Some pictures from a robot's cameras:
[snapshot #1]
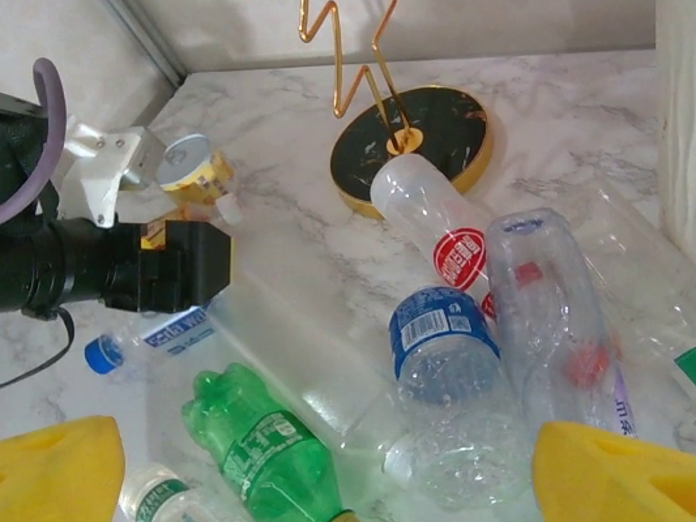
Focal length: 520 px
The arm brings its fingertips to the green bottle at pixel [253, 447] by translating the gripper 0.046 meters left, 0.170 meters down and 0.165 meters forward.
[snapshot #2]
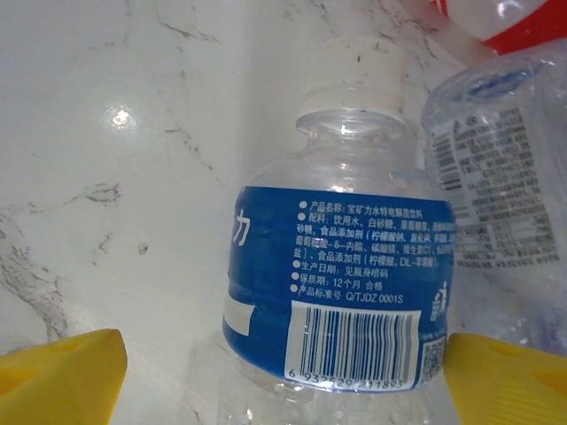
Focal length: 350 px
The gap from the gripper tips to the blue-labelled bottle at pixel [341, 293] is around 0.028 meters.
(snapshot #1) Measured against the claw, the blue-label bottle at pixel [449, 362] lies right.
